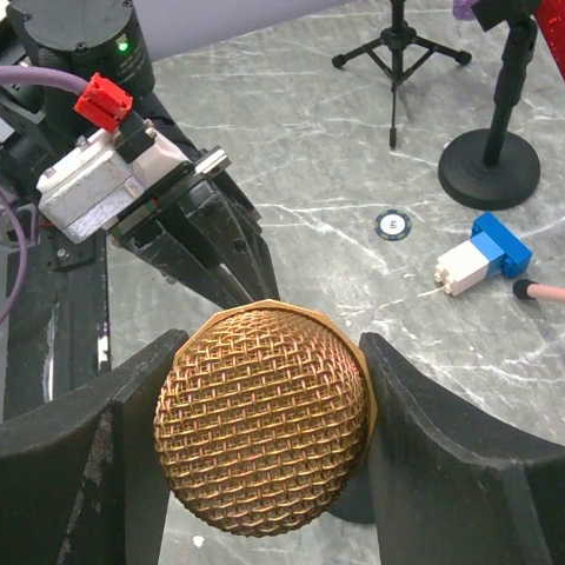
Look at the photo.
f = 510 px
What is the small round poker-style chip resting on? The grey marbled surface
Judging by the image, how wide do you think the gold microphone at (263, 419) is? Measure in cm. Answer in a sentence. The real-world width of the gold microphone at (263, 419) is close to 4.8 cm.
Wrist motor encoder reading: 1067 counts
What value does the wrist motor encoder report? 1067 counts
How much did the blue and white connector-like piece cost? Can't tell from the photo.
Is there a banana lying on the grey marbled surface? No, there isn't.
